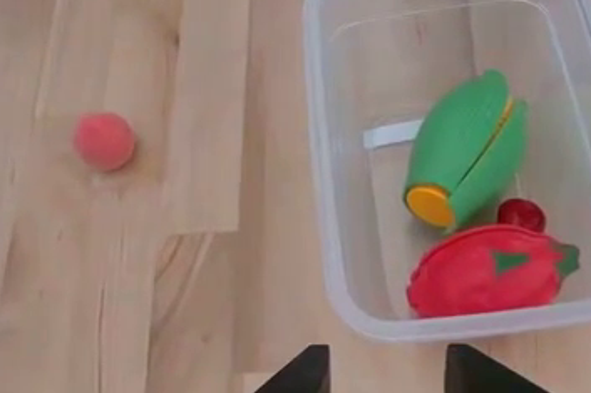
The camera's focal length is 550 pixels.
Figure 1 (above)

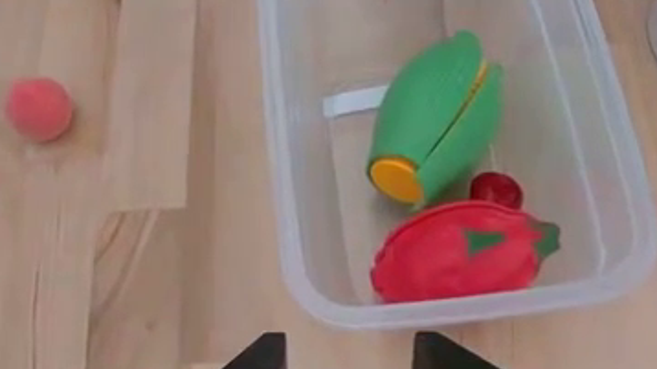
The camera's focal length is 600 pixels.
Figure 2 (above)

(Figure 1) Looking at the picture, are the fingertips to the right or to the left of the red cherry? Left
